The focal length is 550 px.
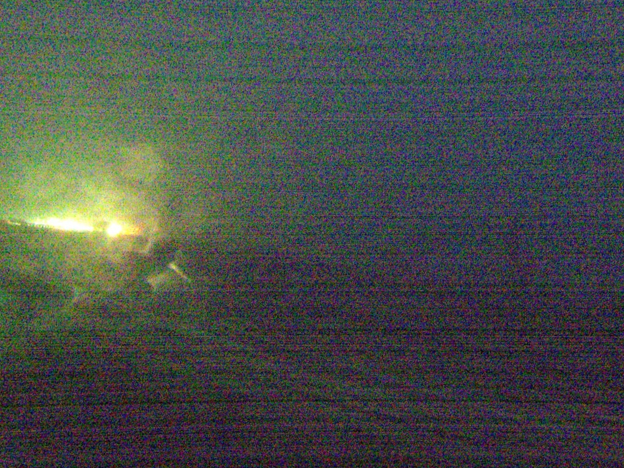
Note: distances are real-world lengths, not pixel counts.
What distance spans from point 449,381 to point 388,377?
4.23ft

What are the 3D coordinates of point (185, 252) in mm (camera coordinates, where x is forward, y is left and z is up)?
(4902, 1069, -158)

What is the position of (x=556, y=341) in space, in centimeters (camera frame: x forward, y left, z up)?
(2689, -1257, -531)

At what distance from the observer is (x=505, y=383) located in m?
11.3

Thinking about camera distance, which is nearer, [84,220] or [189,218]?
[189,218]

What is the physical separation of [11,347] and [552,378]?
13.0 metres

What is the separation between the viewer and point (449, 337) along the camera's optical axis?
21.5 meters

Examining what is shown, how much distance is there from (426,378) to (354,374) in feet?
4.86

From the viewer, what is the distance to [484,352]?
17.7 metres

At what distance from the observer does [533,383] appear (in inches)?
498

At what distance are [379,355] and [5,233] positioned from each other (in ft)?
116

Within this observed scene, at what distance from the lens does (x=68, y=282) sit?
1899 cm

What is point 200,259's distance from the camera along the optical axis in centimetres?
492

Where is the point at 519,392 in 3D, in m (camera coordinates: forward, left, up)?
(10.77, -4.28, -3.15)

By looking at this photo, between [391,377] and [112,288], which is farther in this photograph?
[112,288]

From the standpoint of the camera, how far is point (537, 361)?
59.1 feet

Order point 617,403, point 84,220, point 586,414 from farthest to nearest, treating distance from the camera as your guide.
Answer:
1. point 617,403
2. point 84,220
3. point 586,414

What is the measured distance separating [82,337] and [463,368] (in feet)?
32.8

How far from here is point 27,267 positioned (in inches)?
871

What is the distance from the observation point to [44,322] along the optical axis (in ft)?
19.3

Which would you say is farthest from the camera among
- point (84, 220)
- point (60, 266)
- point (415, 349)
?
point (60, 266)

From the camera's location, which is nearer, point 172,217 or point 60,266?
point 172,217

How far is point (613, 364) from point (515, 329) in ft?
33.1
